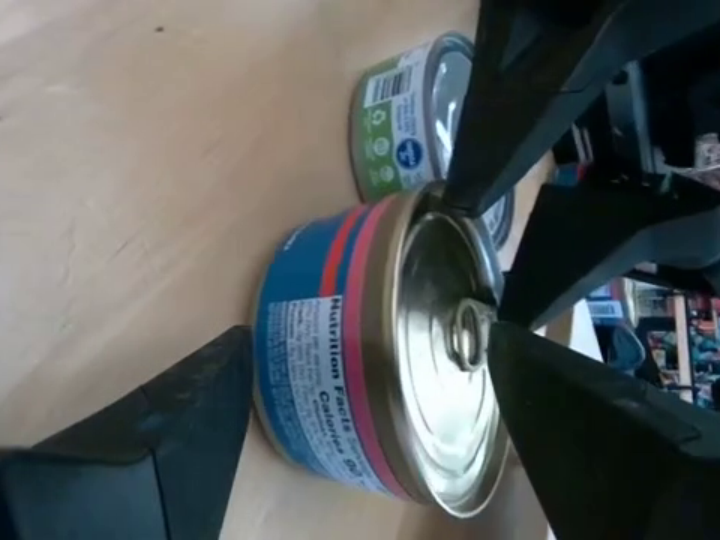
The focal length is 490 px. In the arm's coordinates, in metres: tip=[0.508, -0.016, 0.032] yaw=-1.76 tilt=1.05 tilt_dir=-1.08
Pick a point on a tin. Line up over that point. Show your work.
Tin: pixel (378, 345)
Where the gripper would land: (364, 354)
Offset right in the picture ≈ 0.000 m
Offset up in the picture ≈ 0.001 m
Picture right, in the arm's axes = (cos(yaw), sin(yaw)) = (cos(-1.76), sin(-1.76)) = (-0.188, -0.982)
Picture up, in the arm's axes = (-sin(yaw), cos(yaw)) = (0.982, -0.188)
Move = offset right * picture right + offset up * picture up = 0.000 * (-0.188, -0.982) + 0.001 * (0.982, -0.188) = (0.001, 0.000) m
Goal = tip + move = (0.508, -0.016) + (0.001, 0.000) = (0.509, -0.016) m
Distance to move = sqrt(0.001^2 + 0.000^2) = 0.001 m
Lined up already (within 0.02 m)? 0.001 < 0.02, so yes
